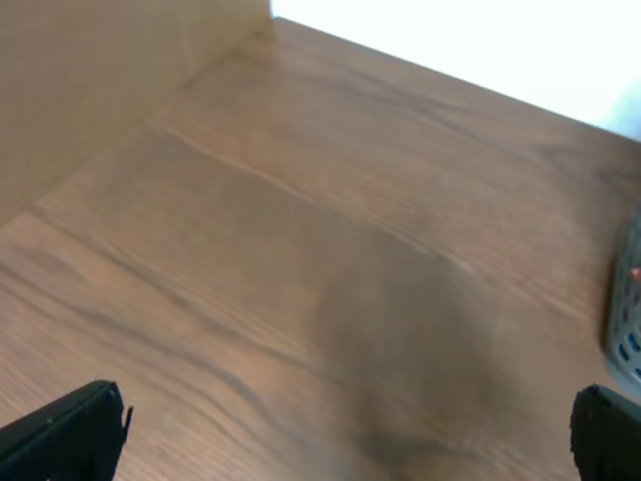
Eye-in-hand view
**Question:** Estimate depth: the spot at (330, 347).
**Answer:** It's roughly 46.8 centimetres from the lens.

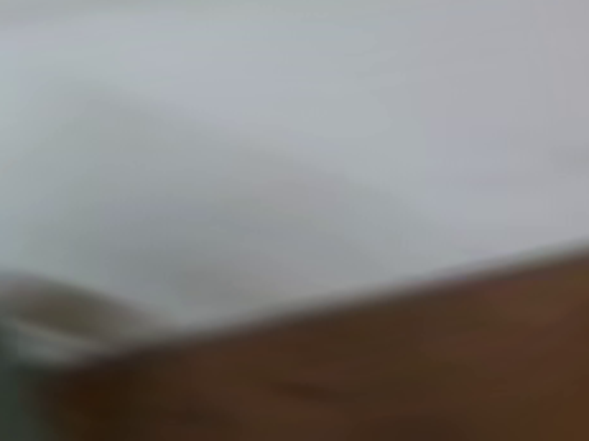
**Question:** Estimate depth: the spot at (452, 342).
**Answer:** It's roughly 76.8 centimetres from the lens.

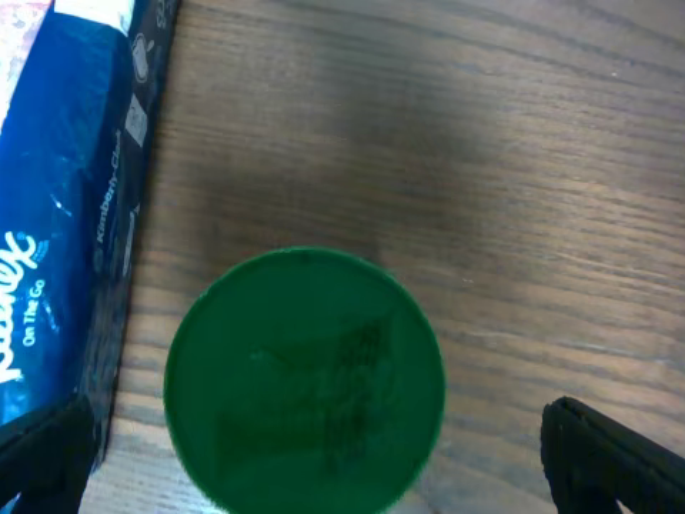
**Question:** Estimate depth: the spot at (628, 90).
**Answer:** It's roughly 21.5 centimetres from the lens.

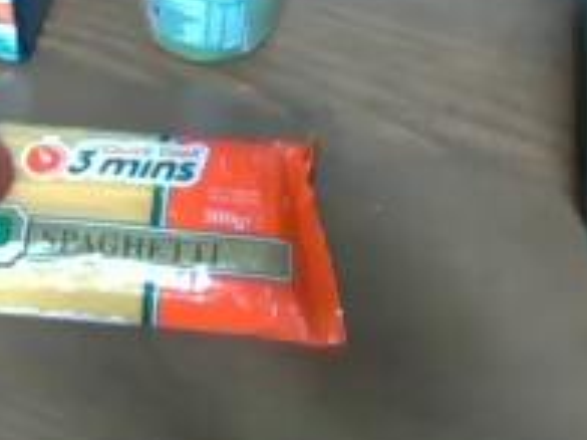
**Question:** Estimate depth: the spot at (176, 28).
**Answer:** It's roughly 44.4 centimetres from the lens.

